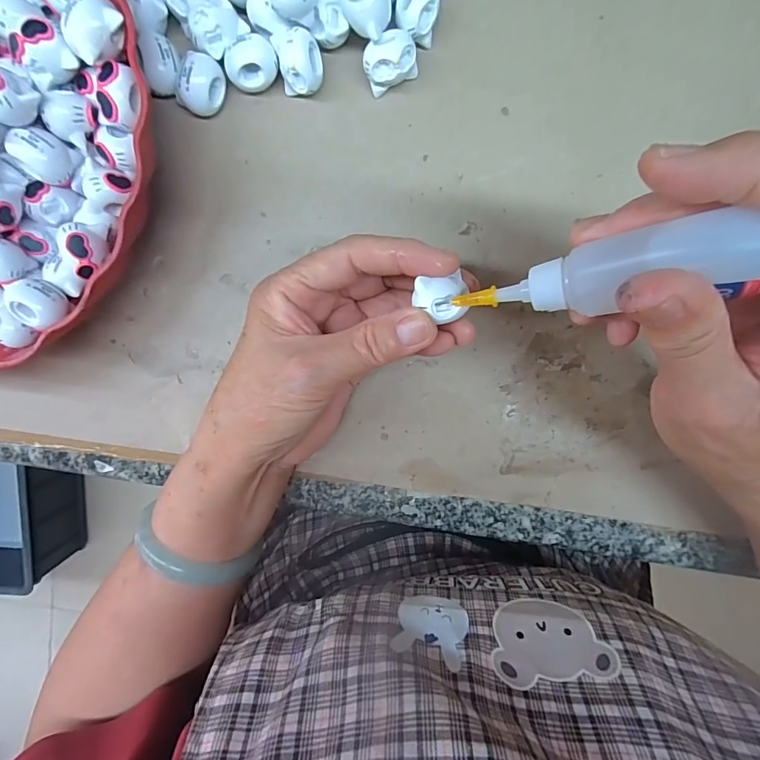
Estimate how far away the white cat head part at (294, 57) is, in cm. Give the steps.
Edge pixels: (291, 28), (309, 96)
Real size ≈ 3.5 cm
Apparent size = √((309 − 291)² + (96 − 28)²) = 70 px
Focal length ≈ 410 px
Depth = focal length × real size / apparent size = 410 × 3.5 / 70 = 20.5 cm
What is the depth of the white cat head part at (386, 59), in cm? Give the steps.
Edge pixels: (364, 72), (415, 46)
Real size ≈ 2.8 cm
Apparent size = √((415 − 364)² + (72 − 46)²) = 57 px
Depth = focal length × real size / apparent size = 410 × 2.8 / 57 = 20.1 cm
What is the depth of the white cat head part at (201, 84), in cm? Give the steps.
Edge pixels: (200, 52), (200, 117)
Real size ≈ 3.3 cm
Apparent size = 117 − 52 = 65 px
Depth = focal length × real size / apparent size = 410 × 3.3 / 65 = 20.8 cm
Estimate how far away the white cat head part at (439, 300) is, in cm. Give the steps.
Edge pixels: (412, 292), (468, 292)
Real size ≈ 2.3 cm
Apparent size = 468 − 412 = 56 px
Depth = focal length × real size / apparent size = 410 × 2.3 / 56 = 16.8 cm
